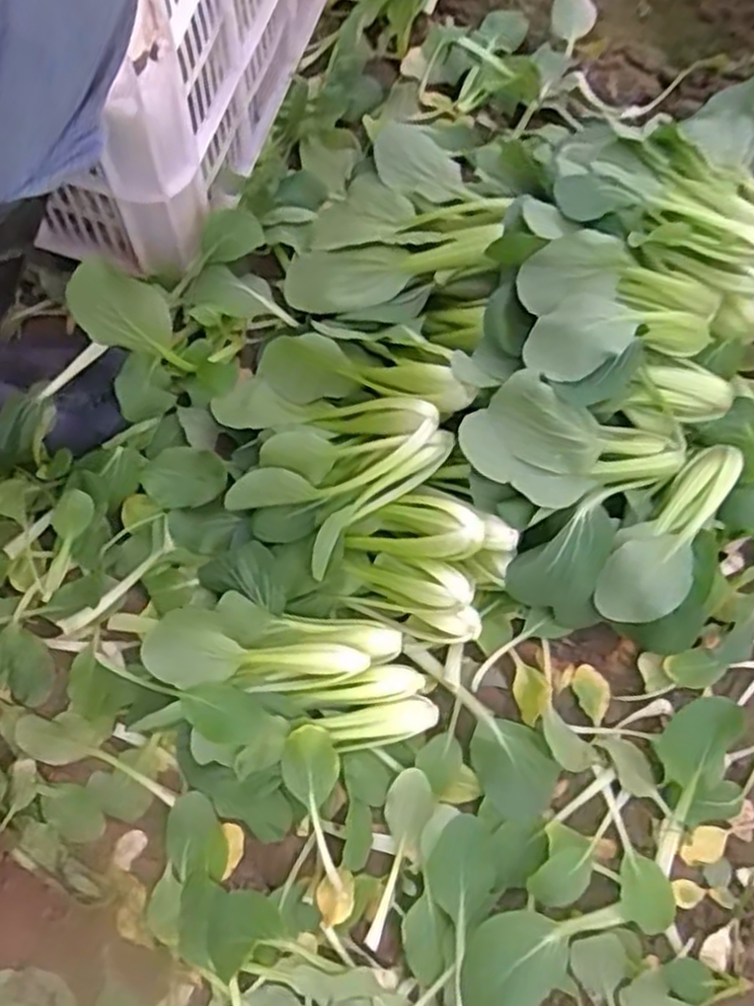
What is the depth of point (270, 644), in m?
0.56
